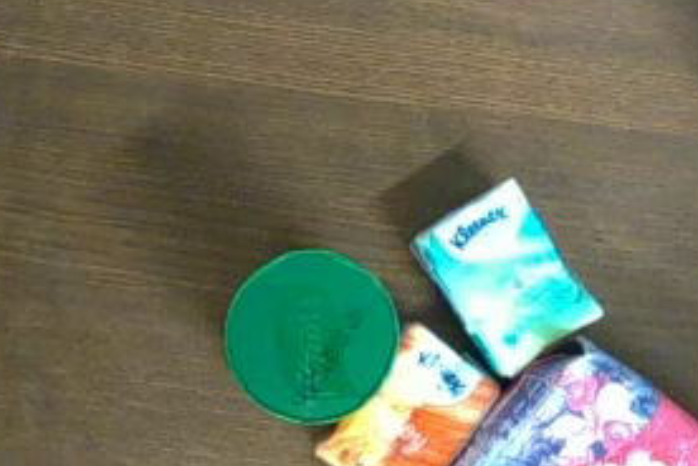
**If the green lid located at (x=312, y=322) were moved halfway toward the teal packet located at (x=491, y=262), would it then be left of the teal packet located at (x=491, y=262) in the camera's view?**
yes

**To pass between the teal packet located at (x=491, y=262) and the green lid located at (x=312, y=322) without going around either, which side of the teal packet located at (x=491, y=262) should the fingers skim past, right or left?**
left

